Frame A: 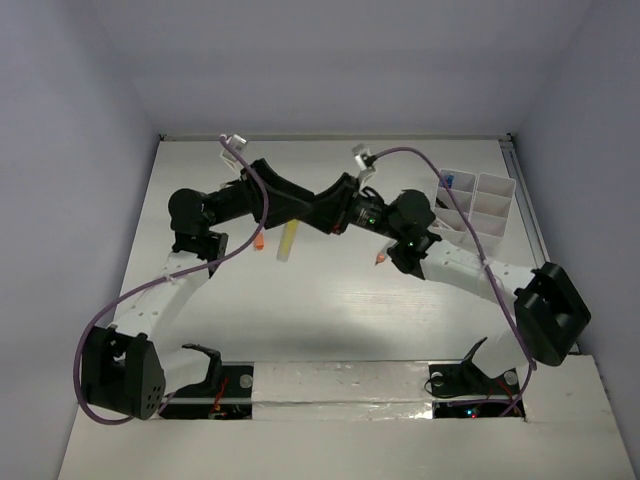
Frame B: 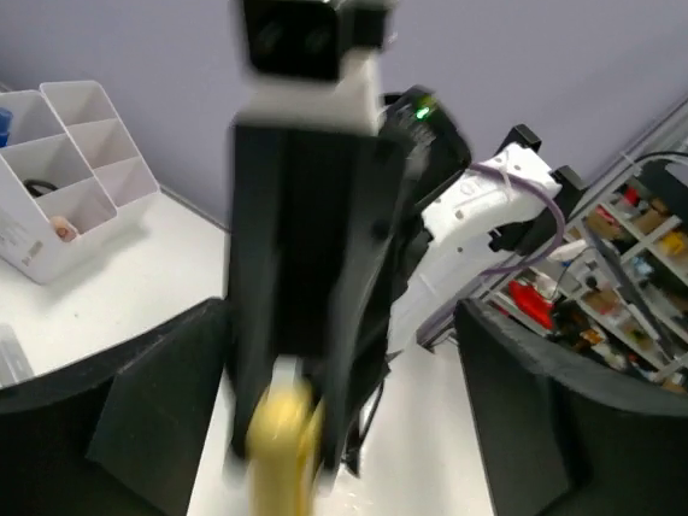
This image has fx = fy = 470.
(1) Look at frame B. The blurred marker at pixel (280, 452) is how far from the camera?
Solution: 12.7 cm.
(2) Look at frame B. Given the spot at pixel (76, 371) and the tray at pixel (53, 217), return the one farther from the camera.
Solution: The tray at pixel (53, 217).
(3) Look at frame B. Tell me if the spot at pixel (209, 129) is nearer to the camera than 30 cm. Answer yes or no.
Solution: No.
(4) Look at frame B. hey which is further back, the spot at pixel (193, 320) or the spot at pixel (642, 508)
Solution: The spot at pixel (193, 320).
